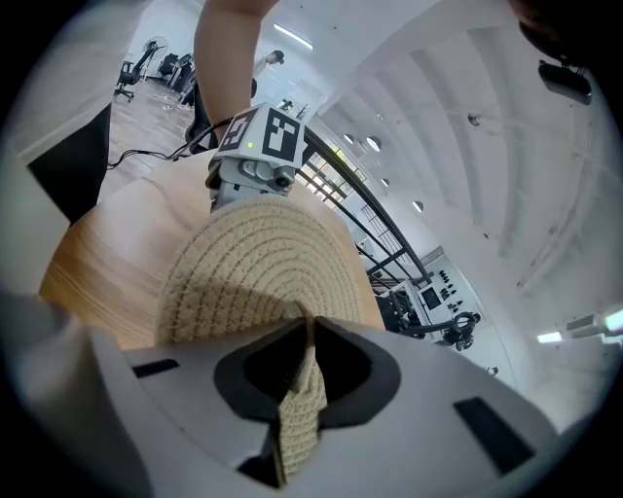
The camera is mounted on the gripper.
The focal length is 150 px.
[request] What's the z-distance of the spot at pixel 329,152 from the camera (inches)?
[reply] 32.5 in
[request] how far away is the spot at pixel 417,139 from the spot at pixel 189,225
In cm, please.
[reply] 549.7 cm
